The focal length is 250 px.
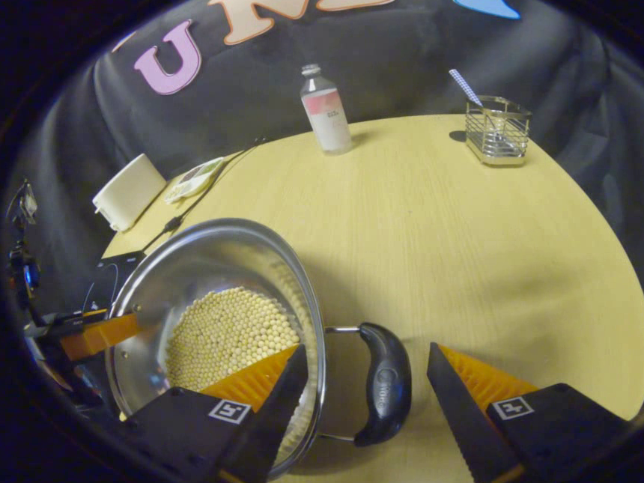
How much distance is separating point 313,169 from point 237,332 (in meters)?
0.31

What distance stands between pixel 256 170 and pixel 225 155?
27.0 cm

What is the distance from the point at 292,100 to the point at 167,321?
56.1 centimetres

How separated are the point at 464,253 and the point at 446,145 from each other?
0.26 m

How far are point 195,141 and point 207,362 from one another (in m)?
0.70

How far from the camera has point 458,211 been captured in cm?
24.0

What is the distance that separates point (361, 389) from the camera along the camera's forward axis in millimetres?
153

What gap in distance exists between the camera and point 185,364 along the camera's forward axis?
7.90 inches

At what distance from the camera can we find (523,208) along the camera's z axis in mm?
211

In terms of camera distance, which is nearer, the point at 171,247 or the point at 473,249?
the point at 473,249

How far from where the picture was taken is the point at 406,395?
0.313 ft

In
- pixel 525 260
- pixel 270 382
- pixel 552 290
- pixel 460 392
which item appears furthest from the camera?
pixel 525 260

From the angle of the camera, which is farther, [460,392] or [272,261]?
[272,261]

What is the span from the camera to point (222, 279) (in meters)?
0.25

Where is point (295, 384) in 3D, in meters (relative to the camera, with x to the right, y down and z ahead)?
(-0.018, 0.087, 0.109)

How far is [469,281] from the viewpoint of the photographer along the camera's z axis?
183 millimetres

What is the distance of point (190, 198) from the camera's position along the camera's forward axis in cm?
50.3

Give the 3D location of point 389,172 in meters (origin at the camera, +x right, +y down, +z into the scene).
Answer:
(0.095, -0.116, 0.329)

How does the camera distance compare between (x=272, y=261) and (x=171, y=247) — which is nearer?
(x=272, y=261)

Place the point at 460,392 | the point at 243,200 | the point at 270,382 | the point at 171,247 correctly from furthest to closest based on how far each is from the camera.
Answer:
1. the point at 243,200
2. the point at 171,247
3. the point at 270,382
4. the point at 460,392

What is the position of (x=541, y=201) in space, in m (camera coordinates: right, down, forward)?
(0.271, -0.064, 0.207)

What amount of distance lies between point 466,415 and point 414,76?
603 millimetres

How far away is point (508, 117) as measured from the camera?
7.82 inches
